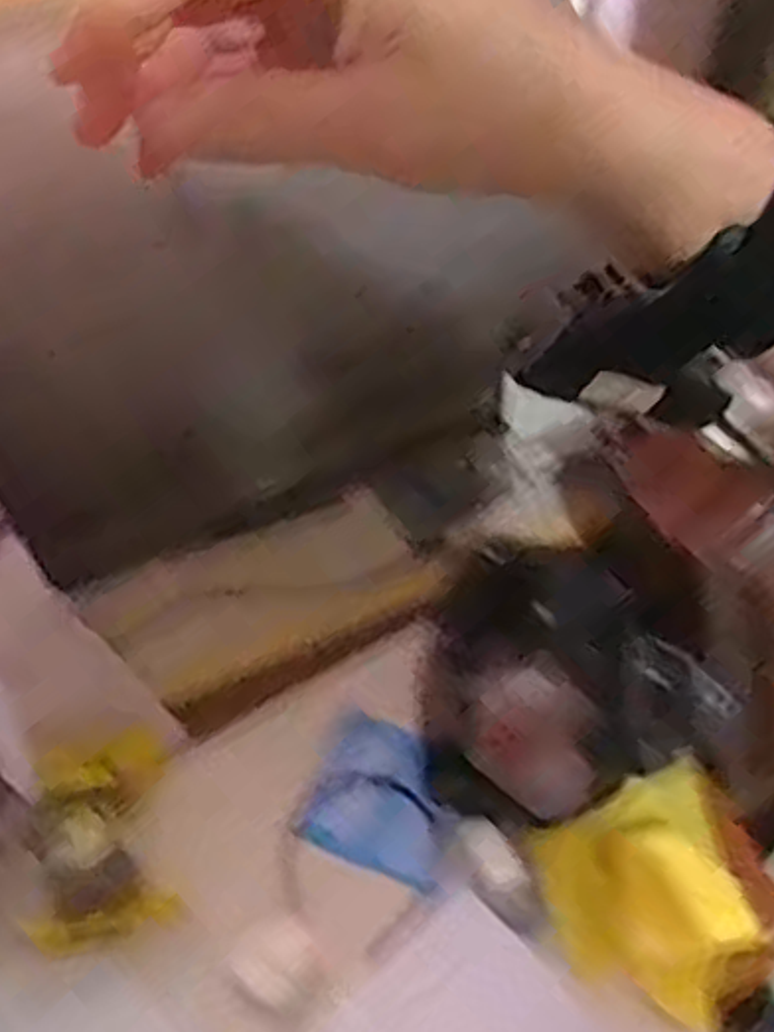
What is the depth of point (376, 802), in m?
0.952
